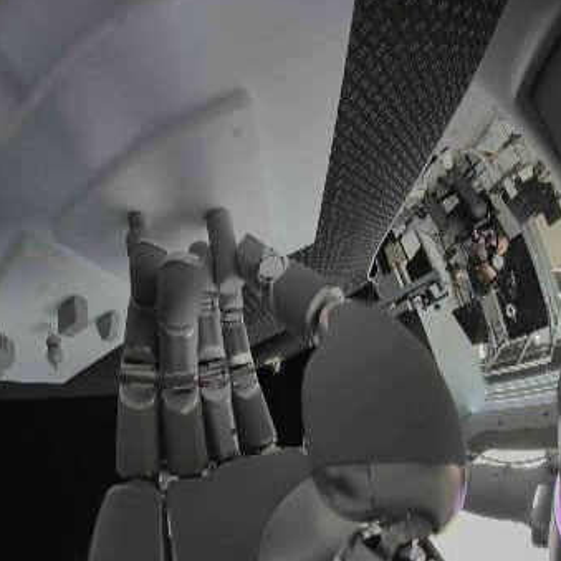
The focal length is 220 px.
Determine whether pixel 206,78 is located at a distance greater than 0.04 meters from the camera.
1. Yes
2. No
1
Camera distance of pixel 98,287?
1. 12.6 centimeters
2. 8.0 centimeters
1
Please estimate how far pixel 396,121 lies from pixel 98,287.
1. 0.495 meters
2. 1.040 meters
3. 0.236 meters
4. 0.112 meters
3
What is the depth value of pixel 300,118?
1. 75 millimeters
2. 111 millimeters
2
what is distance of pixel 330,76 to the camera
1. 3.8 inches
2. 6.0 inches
1
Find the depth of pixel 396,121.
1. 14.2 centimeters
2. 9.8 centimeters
1
